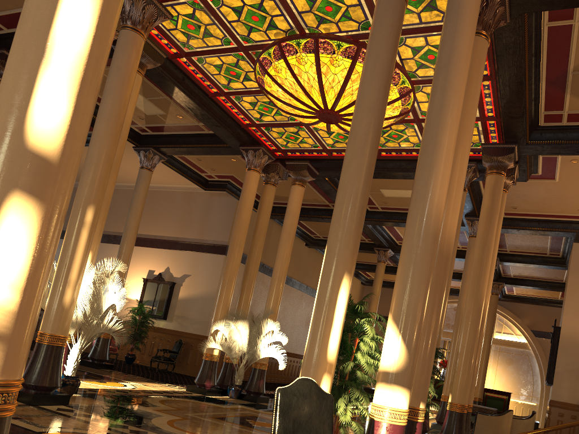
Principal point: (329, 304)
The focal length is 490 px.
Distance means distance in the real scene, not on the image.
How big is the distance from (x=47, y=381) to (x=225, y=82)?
21.0 ft

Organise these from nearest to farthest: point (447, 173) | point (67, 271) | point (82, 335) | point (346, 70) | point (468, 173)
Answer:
point (447, 173), point (67, 271), point (82, 335), point (346, 70), point (468, 173)

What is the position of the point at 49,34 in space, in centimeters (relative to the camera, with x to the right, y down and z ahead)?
(-113, -108, 197)

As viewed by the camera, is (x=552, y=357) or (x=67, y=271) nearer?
(x=67, y=271)

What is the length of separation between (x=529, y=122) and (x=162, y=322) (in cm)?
1252

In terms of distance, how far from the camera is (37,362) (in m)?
6.44

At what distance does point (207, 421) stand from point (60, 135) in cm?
607

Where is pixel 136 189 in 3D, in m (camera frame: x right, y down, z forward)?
(-5.12, -3.04, 13.01)

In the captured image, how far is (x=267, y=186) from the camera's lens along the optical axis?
12.4 m

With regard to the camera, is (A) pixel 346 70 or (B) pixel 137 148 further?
(B) pixel 137 148

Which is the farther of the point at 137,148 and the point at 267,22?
the point at 137,148

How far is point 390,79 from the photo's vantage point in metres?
5.41

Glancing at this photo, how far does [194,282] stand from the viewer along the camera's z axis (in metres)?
16.3

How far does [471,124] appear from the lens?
18.9 feet

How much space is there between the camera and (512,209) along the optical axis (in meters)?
13.4

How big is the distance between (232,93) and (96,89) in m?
8.50

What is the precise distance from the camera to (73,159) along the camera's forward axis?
2.08 m

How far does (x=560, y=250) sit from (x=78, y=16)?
1662cm

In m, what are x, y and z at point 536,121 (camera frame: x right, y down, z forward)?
(3.72, -3.31, 8.89)

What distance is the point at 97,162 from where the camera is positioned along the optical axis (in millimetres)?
6797

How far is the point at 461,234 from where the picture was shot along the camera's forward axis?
16.5m

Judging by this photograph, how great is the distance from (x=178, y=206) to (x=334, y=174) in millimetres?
7067

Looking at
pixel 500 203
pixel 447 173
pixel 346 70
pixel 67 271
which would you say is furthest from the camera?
pixel 500 203
